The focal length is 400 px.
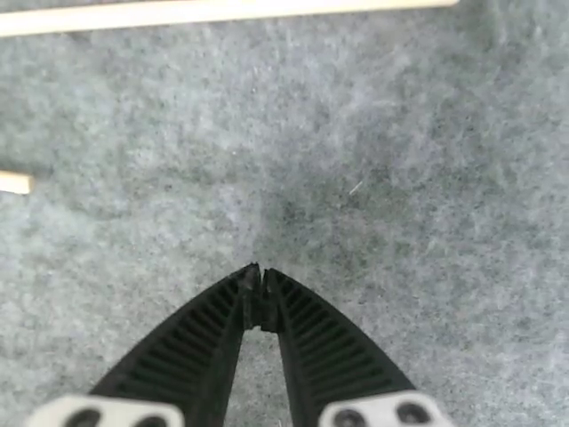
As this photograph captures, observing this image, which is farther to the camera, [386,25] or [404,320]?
[404,320]

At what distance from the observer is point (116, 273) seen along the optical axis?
129 mm

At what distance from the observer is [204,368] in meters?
0.085

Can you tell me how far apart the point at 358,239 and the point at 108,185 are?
3.16 inches

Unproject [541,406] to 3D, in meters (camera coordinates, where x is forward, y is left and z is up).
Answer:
(0.155, -0.096, -0.075)

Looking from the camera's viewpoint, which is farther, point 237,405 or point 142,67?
point 237,405

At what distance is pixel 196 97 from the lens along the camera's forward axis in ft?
0.389

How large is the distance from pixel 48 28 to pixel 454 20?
0.115 metres

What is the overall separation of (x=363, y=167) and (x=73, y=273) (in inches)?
3.85

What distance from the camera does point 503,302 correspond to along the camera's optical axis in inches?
5.60

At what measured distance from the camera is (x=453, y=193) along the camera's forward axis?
0.130 meters

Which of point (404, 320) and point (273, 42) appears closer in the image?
point (273, 42)

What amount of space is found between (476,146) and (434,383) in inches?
3.43

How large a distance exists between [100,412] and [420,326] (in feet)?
0.351

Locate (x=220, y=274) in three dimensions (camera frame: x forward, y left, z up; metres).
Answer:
(0.131, 0.024, -0.020)

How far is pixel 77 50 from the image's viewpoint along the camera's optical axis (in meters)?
0.113

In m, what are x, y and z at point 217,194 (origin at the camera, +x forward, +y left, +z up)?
(0.125, 0.024, 0.006)

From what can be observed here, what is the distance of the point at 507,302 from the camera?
0.467ft

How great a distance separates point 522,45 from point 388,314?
9.4cm

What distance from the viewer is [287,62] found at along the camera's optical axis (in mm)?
118

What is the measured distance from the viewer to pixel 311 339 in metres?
0.096
